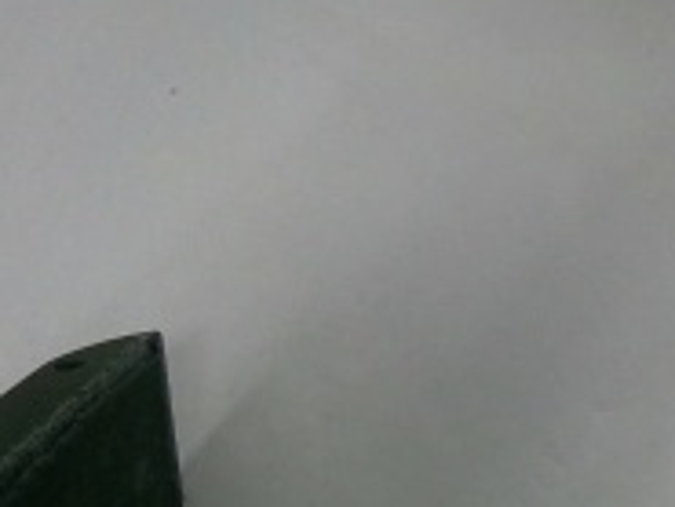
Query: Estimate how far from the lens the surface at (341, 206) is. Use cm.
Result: 12.7 cm
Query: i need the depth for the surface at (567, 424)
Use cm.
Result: 10.4 cm
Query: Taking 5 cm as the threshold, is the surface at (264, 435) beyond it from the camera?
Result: yes
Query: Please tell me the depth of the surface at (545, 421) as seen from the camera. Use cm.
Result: 10.5 cm
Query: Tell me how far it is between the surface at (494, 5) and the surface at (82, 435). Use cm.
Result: 10.4 cm
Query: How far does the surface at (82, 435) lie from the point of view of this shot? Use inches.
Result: 3.0 in
